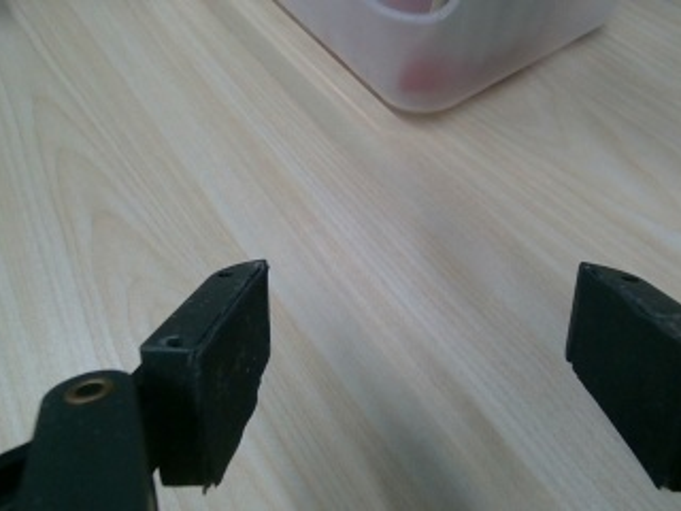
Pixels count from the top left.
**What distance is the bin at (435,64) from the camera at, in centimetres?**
Looks like 16.6 cm.

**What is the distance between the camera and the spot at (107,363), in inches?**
It's roughly 6.0 in from the lens.

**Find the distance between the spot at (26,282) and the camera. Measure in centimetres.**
It's roughly 17.2 cm from the lens.

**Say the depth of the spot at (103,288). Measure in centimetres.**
The camera is 16.7 cm from the spot at (103,288).

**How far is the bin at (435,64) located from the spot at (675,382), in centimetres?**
Best guess: 13.6 cm.

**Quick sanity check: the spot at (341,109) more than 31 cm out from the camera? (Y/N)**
N

